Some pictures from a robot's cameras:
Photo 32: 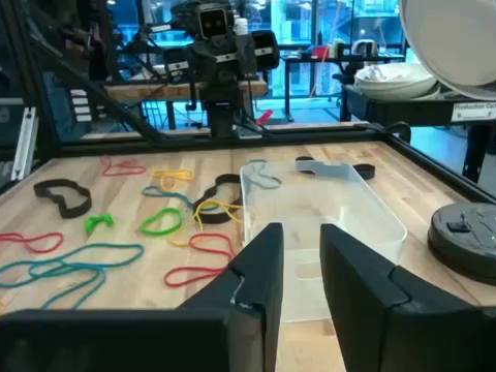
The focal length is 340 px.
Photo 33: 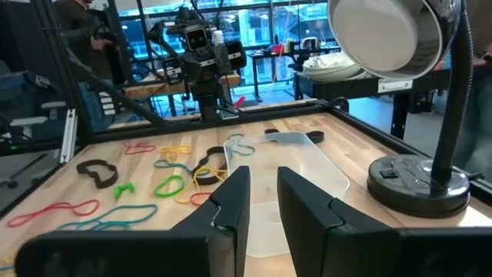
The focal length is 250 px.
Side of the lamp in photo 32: right.
